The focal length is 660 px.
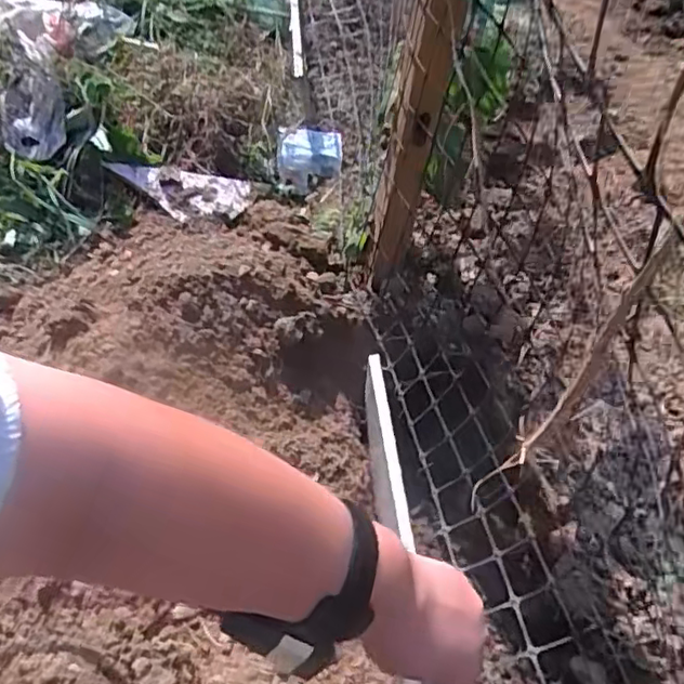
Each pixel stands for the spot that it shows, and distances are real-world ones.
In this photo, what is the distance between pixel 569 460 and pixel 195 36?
75.4 centimetres

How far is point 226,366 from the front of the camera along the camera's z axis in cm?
59.6

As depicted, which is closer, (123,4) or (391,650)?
(391,650)

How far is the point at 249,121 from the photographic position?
31.12 inches

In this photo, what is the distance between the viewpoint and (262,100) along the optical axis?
2.737ft

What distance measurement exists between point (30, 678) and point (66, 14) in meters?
0.709

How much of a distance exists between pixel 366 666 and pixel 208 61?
2.450 ft

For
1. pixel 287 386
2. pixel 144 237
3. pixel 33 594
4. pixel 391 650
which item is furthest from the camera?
pixel 144 237

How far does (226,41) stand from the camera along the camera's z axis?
916 millimetres

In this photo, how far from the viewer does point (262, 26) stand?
972mm

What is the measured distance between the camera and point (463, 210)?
0.716m

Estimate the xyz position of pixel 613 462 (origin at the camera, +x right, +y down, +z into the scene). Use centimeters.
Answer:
(22.8, 10.2, 56.0)

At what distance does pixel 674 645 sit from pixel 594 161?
518mm

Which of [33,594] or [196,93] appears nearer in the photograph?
[33,594]

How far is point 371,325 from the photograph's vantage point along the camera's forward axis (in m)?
0.663

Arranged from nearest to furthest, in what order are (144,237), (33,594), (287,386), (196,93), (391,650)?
(391,650)
(33,594)
(287,386)
(144,237)
(196,93)

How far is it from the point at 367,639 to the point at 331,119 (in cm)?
63.4

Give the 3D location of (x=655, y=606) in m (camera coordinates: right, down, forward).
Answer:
(0.229, 0.193, 0.487)

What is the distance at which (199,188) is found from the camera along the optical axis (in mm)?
780

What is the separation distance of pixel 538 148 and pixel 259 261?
1.352 ft

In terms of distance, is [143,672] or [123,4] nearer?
[143,672]

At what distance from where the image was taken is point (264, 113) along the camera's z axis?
0.835m

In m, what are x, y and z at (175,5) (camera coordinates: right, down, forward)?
(-0.236, -0.478, 0.930)
